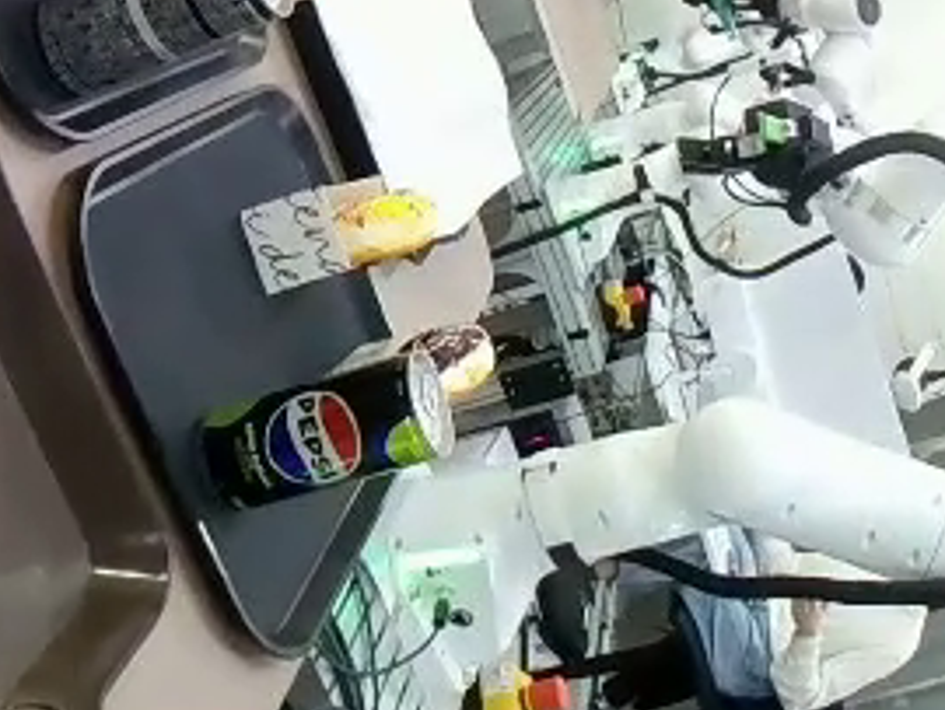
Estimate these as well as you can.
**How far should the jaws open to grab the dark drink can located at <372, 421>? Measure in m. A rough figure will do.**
0.05

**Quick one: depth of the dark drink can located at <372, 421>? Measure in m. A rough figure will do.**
0.59

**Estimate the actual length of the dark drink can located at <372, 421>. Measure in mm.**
118

